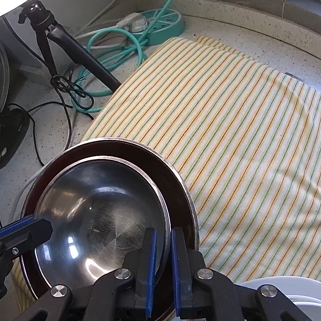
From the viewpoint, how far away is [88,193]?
0.160 m

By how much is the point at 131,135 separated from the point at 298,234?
201mm

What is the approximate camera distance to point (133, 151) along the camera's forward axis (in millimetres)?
141

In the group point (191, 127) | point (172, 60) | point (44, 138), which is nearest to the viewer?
point (191, 127)

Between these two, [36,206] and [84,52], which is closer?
[36,206]

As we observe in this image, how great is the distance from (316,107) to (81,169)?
26.8 centimetres

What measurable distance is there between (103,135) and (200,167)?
0.120 m

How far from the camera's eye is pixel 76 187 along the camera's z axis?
0.155 m

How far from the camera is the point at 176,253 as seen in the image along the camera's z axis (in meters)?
0.090

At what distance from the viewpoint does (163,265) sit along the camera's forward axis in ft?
0.356

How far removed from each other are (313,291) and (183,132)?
19.8 centimetres

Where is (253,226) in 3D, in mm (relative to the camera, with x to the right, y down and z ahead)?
(83, 57, 163)

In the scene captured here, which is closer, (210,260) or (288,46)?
(210,260)

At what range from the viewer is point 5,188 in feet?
0.964

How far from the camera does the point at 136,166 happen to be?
0.137m

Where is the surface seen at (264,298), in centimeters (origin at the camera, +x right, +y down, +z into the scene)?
(3.8, 4.9, 5.5)

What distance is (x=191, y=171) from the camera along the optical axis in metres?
0.197

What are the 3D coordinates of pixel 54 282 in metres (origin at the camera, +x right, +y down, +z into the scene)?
(-0.084, 0.093, 0.125)

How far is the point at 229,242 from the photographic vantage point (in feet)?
0.540

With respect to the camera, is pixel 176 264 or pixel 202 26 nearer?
pixel 176 264

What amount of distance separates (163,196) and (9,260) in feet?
0.362

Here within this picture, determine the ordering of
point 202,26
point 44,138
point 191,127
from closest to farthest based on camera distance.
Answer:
point 191,127 → point 44,138 → point 202,26

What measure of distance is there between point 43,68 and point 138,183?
357mm
